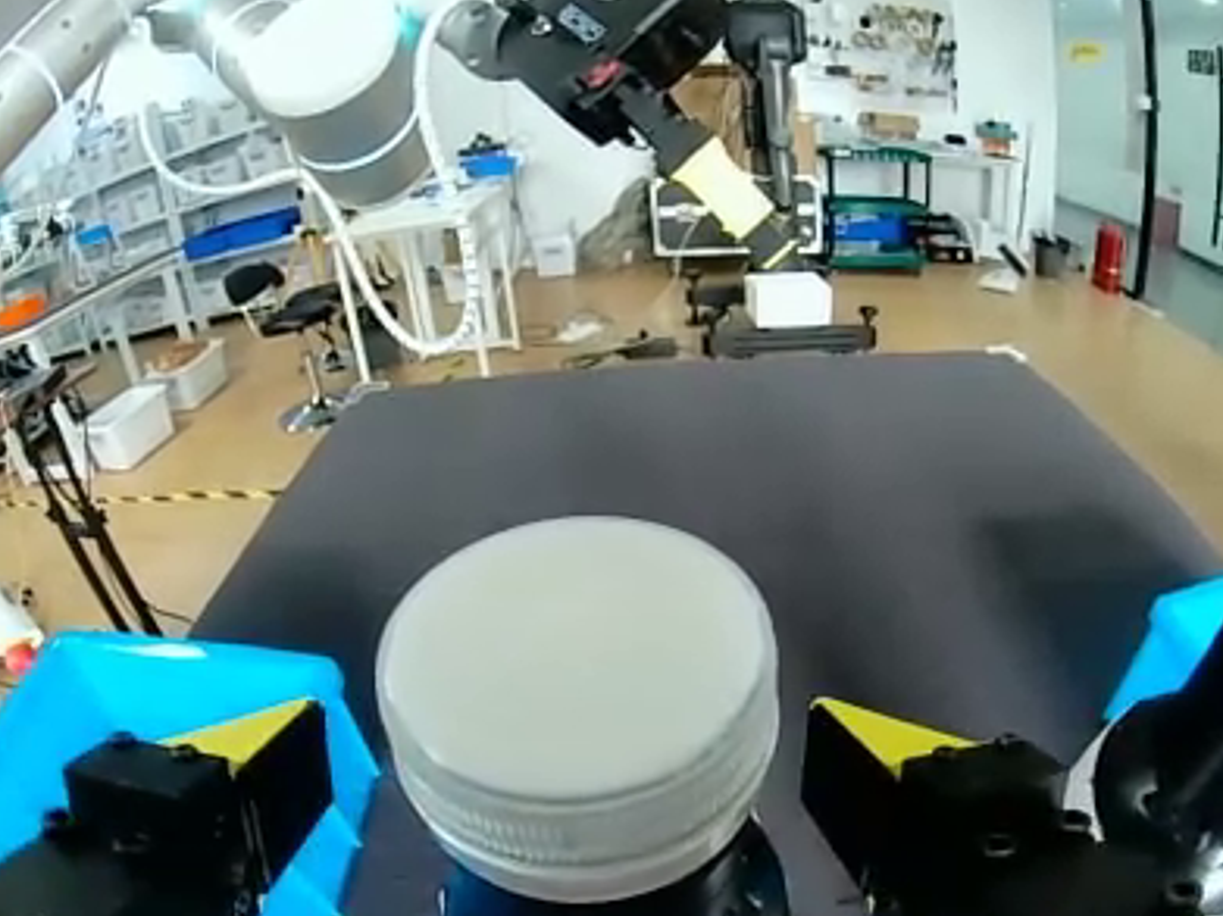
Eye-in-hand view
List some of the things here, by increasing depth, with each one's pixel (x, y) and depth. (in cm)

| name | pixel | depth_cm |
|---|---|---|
| white box | [132, 426] | 221.0 |
| black office chair | [254, 289] | 226.4 |
| white box | [771, 298] | 230.9 |
| white box | [189, 386] | 258.8 |
| red fire extinguisher | [1108, 261] | 299.0 |
| white box | [261, 154] | 342.4 |
| blue plastic bin | [874, 226] | 346.5 |
| blue plastic bin | [270, 226] | 350.2 |
| white box | [555, 257] | 375.7 |

